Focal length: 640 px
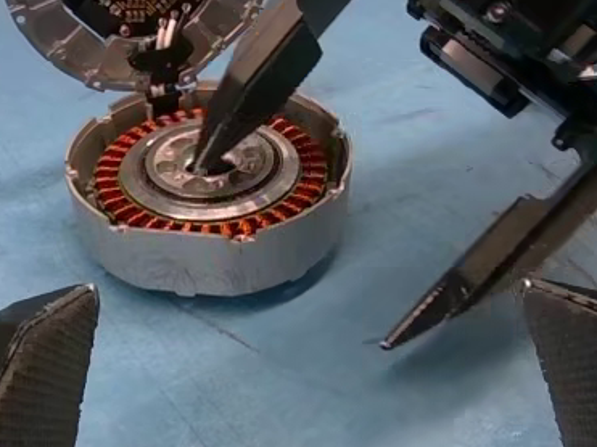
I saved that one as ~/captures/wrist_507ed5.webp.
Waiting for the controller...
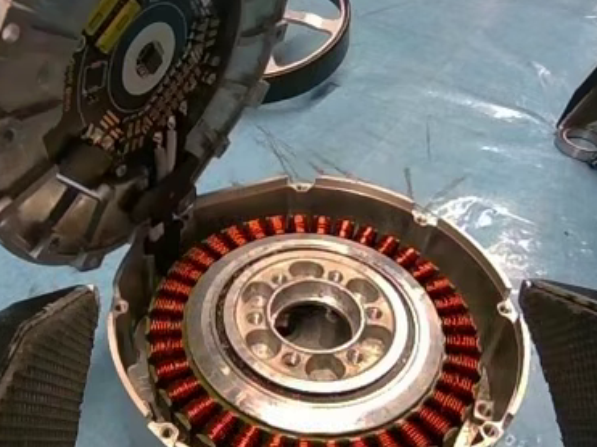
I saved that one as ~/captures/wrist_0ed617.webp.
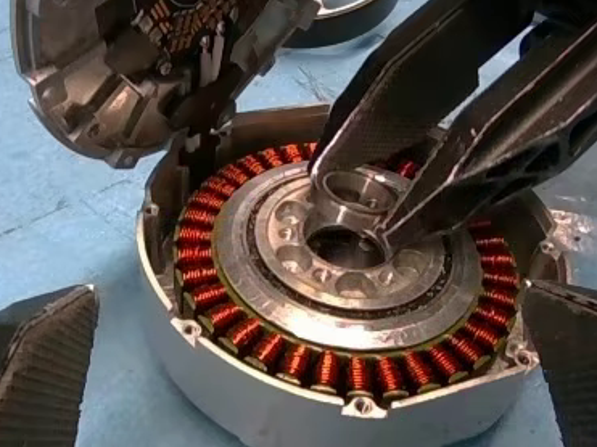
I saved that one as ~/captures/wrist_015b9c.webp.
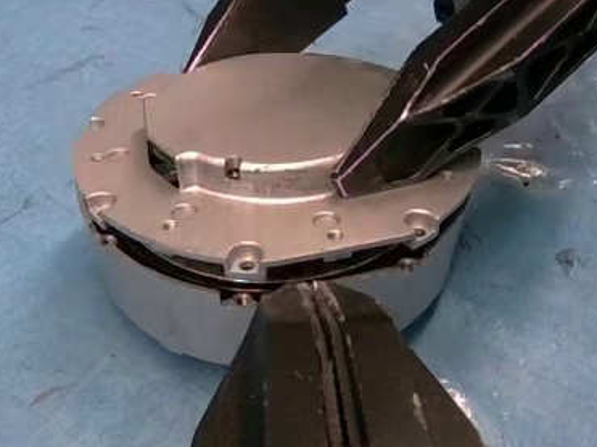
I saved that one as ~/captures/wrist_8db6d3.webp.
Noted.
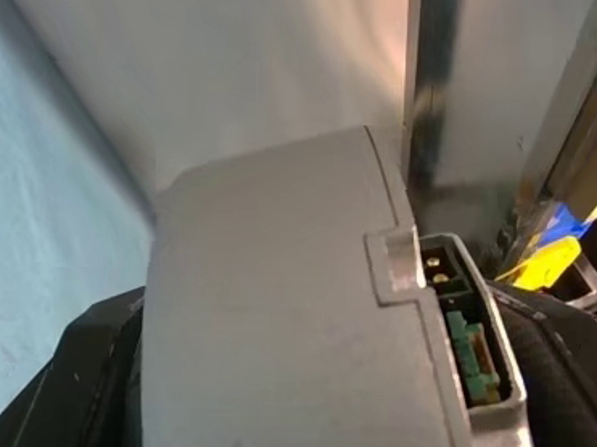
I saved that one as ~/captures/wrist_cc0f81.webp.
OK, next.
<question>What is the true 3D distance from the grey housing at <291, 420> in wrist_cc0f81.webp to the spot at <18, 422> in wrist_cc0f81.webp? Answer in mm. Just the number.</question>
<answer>29</answer>
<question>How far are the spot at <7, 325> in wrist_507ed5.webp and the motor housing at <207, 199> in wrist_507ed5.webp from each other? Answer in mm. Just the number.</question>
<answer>115</answer>
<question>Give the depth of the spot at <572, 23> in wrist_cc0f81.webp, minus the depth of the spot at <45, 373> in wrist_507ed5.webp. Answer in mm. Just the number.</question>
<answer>490</answer>
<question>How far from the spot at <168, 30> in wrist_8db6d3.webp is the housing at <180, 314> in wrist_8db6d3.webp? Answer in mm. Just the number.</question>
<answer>157</answer>
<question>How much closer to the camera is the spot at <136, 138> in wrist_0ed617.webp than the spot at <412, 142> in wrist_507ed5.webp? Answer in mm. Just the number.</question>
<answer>135</answer>
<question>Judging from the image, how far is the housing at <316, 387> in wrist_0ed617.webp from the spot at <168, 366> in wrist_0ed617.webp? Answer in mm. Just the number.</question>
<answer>31</answer>
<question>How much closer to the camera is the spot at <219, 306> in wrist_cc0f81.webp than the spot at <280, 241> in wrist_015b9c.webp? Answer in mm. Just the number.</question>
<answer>67</answer>
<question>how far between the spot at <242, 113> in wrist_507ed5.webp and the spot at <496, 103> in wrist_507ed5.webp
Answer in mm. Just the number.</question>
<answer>72</answer>
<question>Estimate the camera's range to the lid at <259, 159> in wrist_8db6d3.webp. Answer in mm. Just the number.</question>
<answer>125</answer>
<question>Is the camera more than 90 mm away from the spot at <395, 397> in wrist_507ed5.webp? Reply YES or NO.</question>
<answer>YES</answer>
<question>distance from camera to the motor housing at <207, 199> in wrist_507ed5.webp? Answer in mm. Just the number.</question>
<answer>190</answer>
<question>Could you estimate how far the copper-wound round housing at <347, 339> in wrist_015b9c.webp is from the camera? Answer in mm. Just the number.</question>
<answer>121</answer>
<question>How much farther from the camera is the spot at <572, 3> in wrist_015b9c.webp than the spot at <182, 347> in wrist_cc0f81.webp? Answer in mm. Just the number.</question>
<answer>82</answer>
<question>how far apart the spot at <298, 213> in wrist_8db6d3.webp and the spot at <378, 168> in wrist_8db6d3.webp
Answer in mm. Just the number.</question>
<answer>17</answer>
